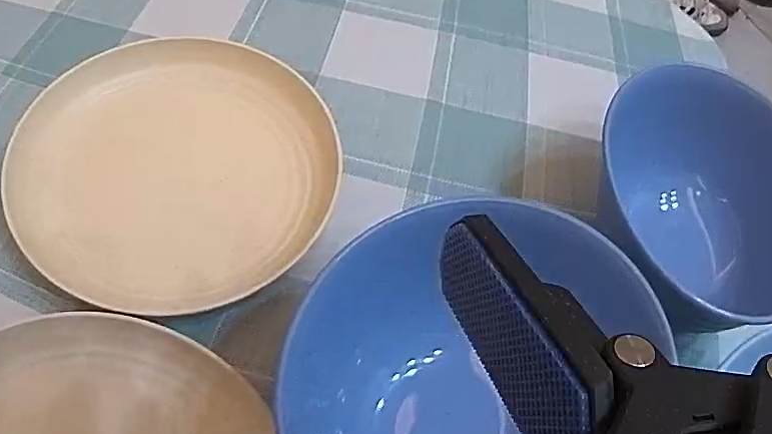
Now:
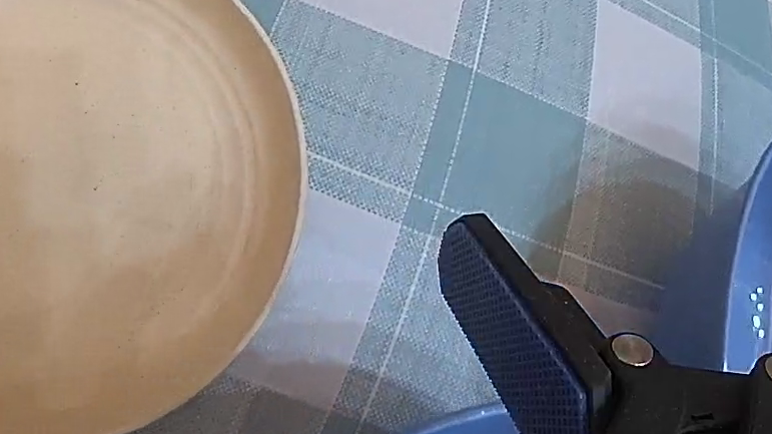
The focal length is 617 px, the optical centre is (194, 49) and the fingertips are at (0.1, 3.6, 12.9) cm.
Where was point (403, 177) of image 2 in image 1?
[405, 164]
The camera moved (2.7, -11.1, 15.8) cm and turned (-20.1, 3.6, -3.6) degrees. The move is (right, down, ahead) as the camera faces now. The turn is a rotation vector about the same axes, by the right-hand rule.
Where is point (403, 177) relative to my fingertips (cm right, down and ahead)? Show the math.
Same point in image 1: (405, 164)
Lens distortion: small
With the camera's turn undone = (405, 164) rotated by (20.1, -3.6, 3.6) degrees = (360, -43)
Shift in y = -43 - 177 = -220 px
Pixels from centre = -43 - 49 = -92 px
Depth = (focal length * move down - pixels from centre * move ahead) / shift = (617 * (-11.1) - (-92) * 15.8) / (-220) = (-6848.7 - (-1453.6)) / (-220) = -5395.1 / (-220) = 24.5 cm
Right of the camera: about 8.8 cm
Down from the camera: about 5.4 cm
From the fingertips = (right, down, depth) - fingertips = (8.8, 5.4, 24.5) - (0.1, 3.6, 12.9) = (8.7, 1.8, 11.6) cm
Would closing now pinch that exact spot? no
